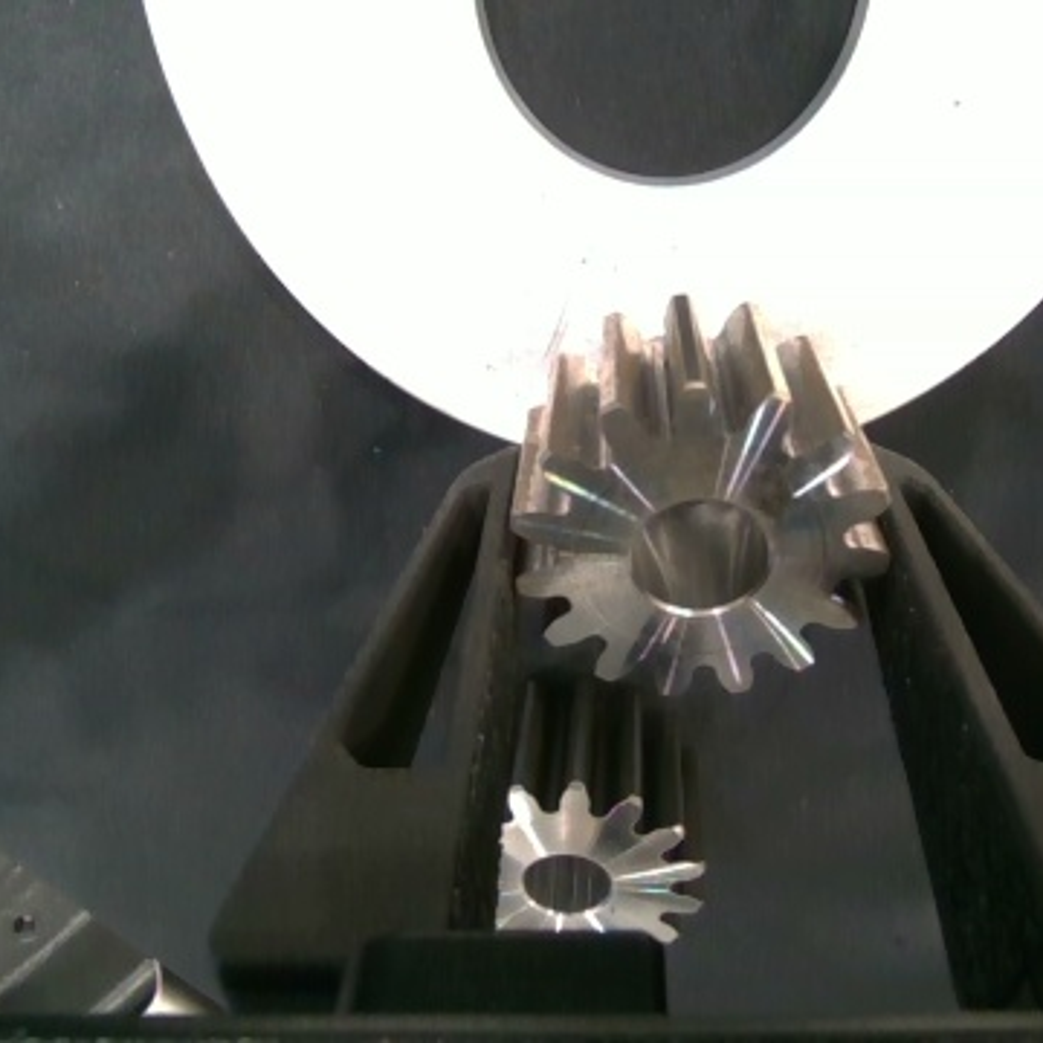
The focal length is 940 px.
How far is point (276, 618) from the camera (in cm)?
17.9
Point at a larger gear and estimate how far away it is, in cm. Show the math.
Position in the image: (696, 482)
Edges: (518, 488), (885, 505)
Size in the image = sqrt((885 - 518)**2 + (505 - 488)**2) = 367 px
Real size ~ 3.9 cm
Depth = focal length * real size / size in the image = 940 * 3.9 / 367 = 10.0 cm
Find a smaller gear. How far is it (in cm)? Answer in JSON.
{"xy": [589, 870], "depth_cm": 16.8}
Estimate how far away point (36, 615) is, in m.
0.180
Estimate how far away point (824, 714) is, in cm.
18.4
